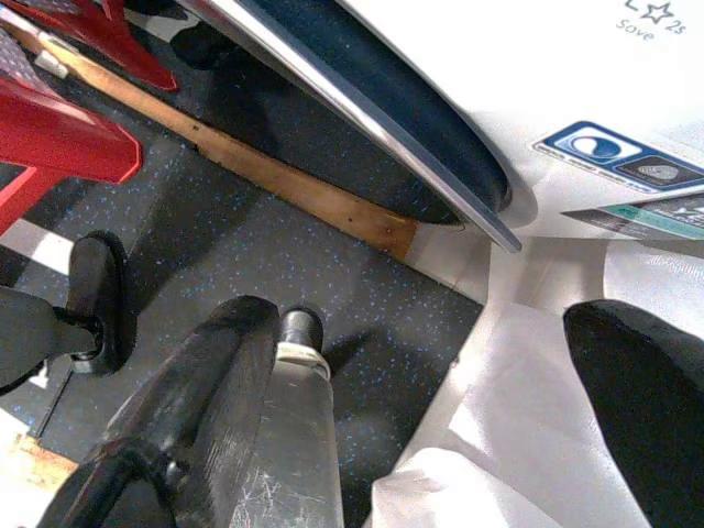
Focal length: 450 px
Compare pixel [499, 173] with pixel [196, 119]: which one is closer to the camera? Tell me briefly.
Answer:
Pixel [499, 173] is the nearer one.
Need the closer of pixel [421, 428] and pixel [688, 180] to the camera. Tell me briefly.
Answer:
That would be pixel [688, 180].
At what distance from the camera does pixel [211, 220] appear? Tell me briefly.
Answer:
Depth: 60.8 centimetres.
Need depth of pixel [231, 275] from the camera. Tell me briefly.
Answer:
I'd say 61.3 centimetres.
